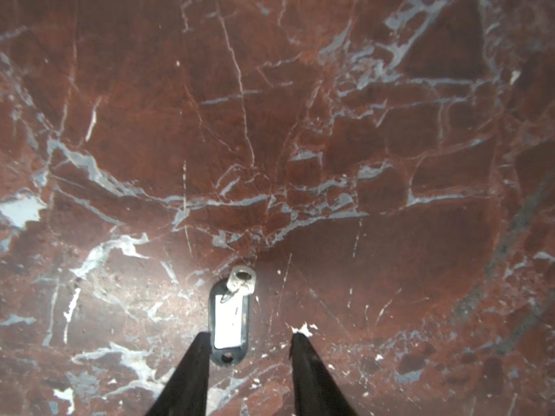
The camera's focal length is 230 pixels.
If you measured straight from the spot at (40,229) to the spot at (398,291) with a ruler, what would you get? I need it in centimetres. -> 19.4 centimeters
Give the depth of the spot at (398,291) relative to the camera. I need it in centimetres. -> 14.5 centimeters
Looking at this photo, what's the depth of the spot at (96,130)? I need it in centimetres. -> 10.0 centimeters
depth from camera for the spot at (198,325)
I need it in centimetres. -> 12.5 centimeters
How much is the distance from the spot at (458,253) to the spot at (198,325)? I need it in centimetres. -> 15.3 centimeters
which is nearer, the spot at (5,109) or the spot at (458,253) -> the spot at (5,109)
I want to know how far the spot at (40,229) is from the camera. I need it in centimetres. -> 10.2 centimeters
